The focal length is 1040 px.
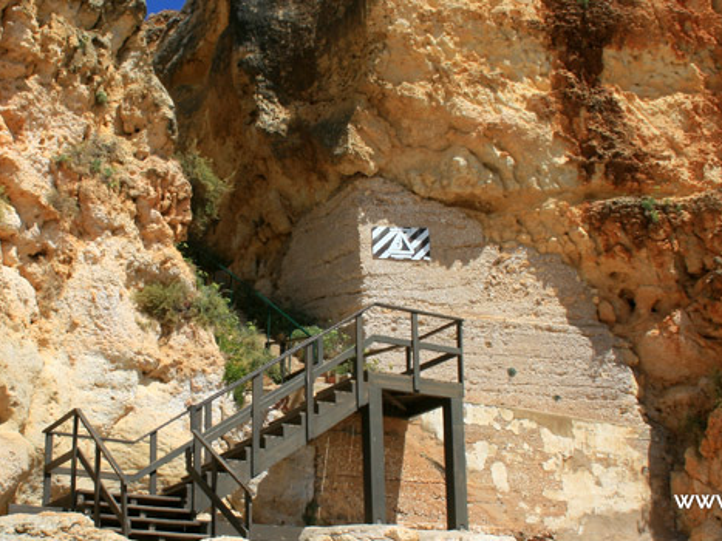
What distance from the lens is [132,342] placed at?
11280 mm

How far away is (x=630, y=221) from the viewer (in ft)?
50.2

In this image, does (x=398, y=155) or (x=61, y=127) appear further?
(x=398, y=155)

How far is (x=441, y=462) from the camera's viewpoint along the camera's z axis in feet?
42.9

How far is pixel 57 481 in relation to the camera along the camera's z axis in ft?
32.9

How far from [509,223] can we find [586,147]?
160 cm

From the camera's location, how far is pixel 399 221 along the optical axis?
49.1 ft

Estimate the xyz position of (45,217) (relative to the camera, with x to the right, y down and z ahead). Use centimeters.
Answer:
(-345, -59, 1118)

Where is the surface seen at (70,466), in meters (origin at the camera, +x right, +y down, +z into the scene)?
(-2.92, 1.97, 10.27)

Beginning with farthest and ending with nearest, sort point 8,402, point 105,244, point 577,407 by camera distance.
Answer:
point 577,407
point 105,244
point 8,402

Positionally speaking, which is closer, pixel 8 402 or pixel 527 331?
pixel 8 402

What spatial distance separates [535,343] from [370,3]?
17.8 feet

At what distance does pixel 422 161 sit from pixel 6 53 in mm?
6143

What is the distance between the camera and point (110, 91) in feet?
42.4

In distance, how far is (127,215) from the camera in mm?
12237

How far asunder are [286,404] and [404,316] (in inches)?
103

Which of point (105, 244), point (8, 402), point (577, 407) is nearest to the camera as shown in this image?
point (8, 402)

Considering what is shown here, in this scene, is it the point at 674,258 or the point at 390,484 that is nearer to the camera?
the point at 390,484

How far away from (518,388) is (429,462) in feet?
6.88

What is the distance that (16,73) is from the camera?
1164 cm

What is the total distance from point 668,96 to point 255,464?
9.31 m

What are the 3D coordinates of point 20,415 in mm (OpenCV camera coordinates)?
(-3233, 1377, 9681)

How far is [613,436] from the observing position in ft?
47.4
